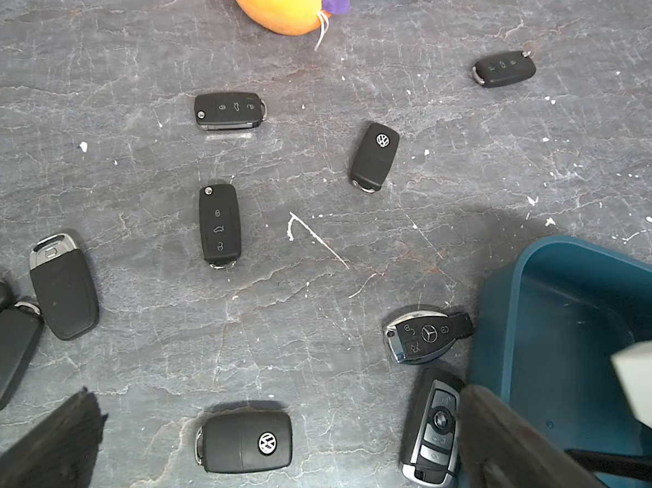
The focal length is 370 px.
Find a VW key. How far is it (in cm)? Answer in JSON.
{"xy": [244, 441], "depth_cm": 26.2}
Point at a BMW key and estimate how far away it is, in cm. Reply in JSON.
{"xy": [433, 427], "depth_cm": 27.4}
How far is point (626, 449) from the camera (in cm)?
29.3
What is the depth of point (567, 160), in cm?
39.1
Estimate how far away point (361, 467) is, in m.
0.28
